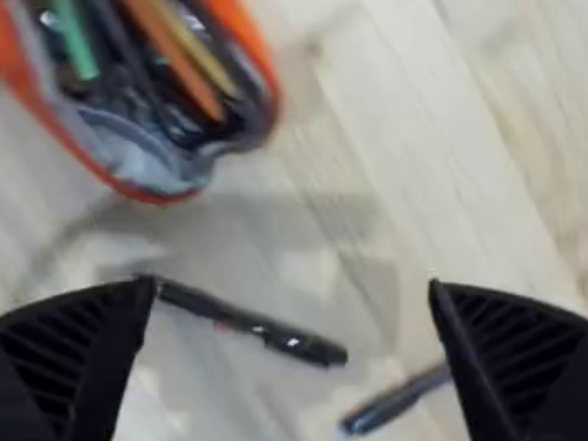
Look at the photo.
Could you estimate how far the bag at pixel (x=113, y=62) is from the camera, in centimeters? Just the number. 33.3
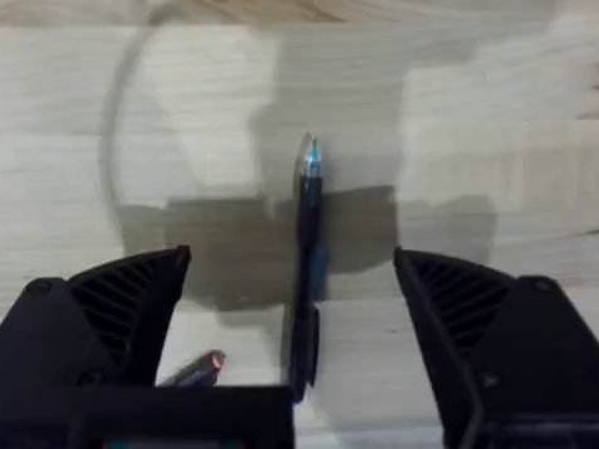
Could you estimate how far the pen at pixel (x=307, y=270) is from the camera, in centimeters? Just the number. 23.1
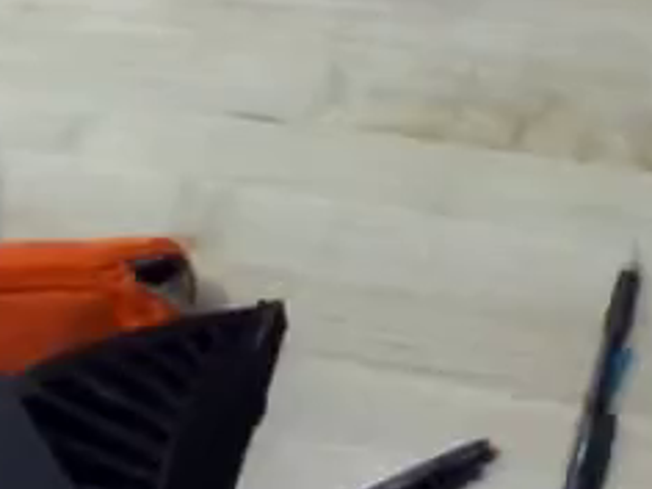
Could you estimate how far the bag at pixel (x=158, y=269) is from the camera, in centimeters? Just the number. 48.6
